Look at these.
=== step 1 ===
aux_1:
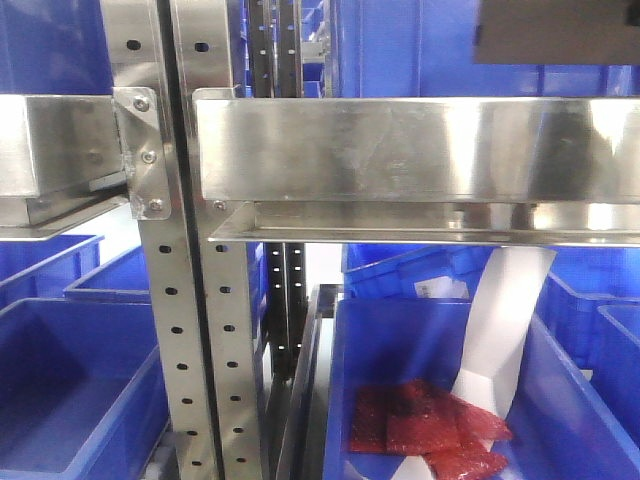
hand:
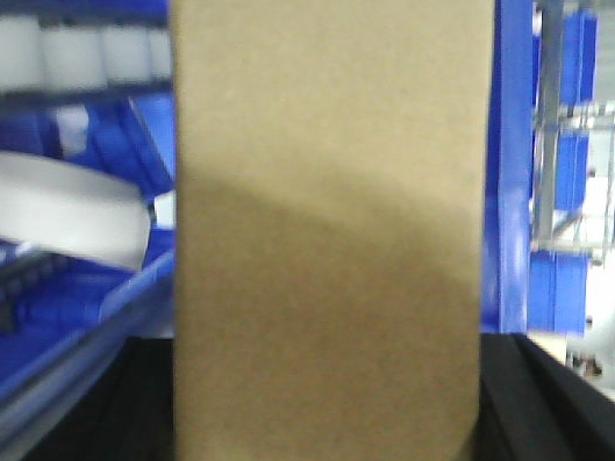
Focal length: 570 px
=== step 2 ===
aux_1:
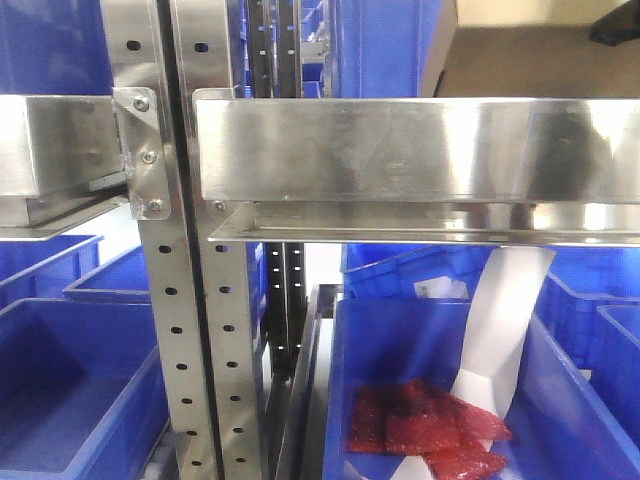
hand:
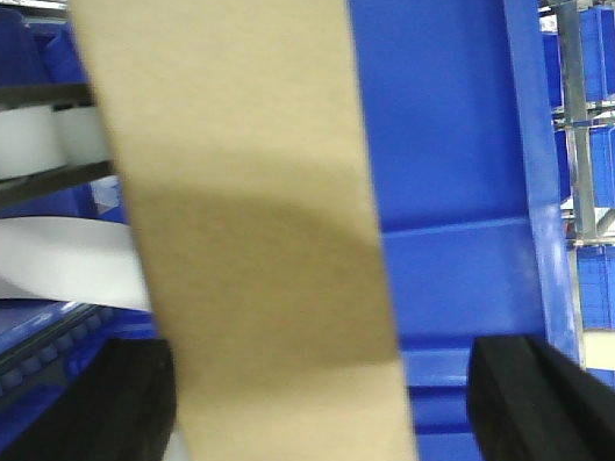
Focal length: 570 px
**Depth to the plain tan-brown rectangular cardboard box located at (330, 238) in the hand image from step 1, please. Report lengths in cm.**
9.1 centimeters.

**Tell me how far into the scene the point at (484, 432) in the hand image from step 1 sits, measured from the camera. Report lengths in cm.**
9.1 centimeters.

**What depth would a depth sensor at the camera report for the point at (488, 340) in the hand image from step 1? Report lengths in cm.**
10.4 centimeters.

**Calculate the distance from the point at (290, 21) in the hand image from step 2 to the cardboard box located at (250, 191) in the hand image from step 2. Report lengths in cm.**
3.2 centimeters.

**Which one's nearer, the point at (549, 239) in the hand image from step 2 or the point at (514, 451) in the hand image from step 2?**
The point at (514, 451) in the hand image from step 2.

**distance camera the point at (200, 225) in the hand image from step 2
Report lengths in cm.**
11.2 centimeters.

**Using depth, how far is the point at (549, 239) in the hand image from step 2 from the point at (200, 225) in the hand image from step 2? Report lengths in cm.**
22.1 centimeters.

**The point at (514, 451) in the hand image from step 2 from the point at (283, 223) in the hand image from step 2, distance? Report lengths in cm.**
5.6 centimeters.

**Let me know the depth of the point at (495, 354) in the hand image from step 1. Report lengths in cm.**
10.0 centimeters.

